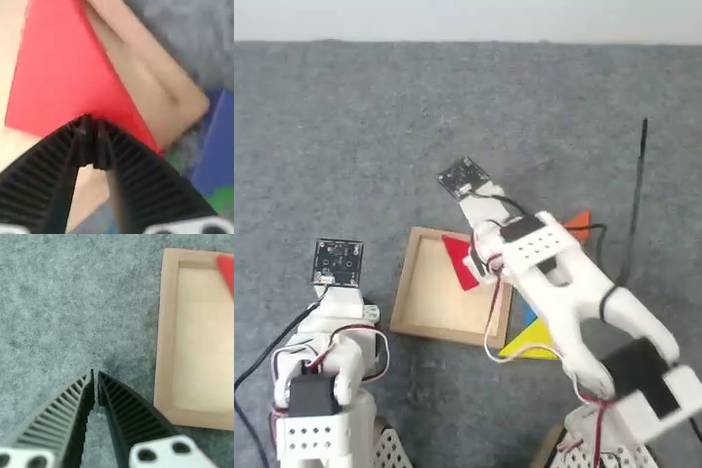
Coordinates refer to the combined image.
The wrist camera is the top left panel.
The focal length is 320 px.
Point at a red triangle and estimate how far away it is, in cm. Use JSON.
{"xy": [65, 67], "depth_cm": 12.5}
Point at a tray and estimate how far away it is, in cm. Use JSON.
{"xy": [127, 56], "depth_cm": 13.0}
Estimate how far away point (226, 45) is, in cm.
13.2
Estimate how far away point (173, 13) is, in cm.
12.9
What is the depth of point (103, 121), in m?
0.120
